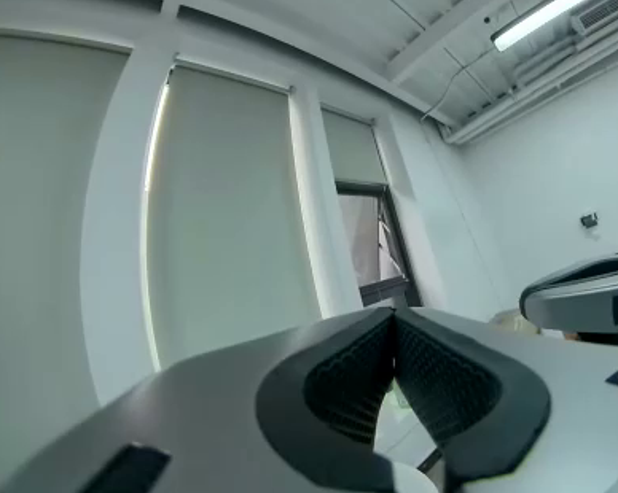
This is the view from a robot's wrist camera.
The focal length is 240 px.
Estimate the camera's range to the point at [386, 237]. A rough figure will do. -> Roughly 185 centimetres from the viewpoint.
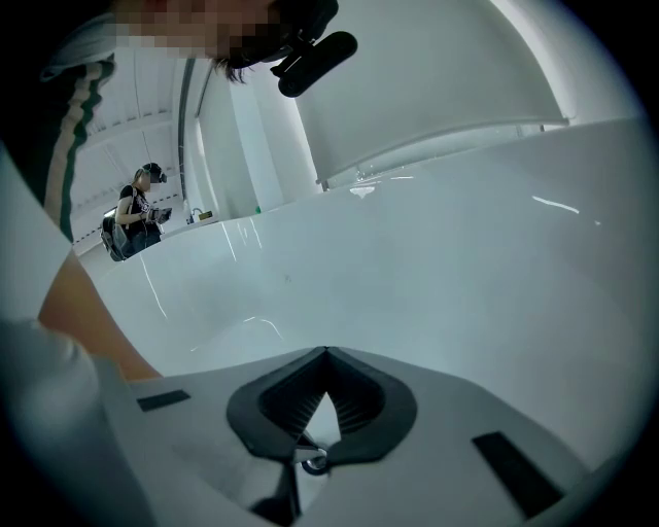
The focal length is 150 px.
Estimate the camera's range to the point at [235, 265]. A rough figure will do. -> Roughly 62 centimetres from the viewpoint.
